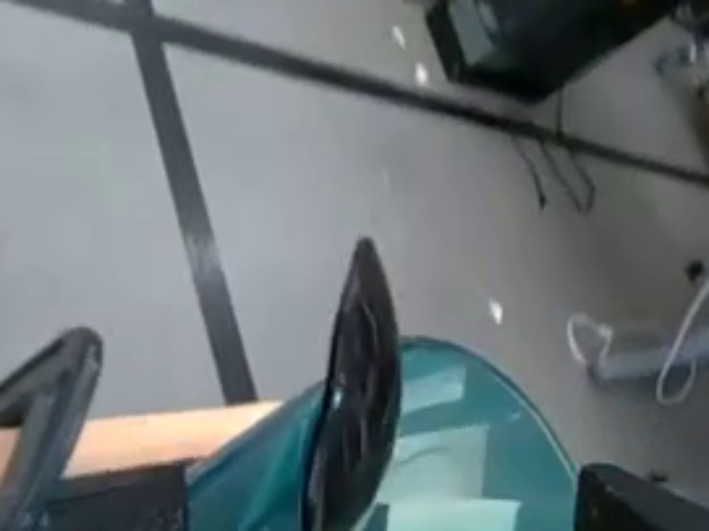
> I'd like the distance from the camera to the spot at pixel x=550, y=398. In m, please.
2.14
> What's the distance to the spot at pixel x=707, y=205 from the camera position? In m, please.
3.58
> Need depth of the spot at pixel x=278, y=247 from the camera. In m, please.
1.69
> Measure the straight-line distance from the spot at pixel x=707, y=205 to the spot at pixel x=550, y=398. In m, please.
1.82
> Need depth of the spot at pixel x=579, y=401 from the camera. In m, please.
2.23
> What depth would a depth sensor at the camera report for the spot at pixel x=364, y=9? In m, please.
2.33
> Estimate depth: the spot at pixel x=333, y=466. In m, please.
0.14
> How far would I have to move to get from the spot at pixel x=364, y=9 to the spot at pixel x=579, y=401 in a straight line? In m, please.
1.18
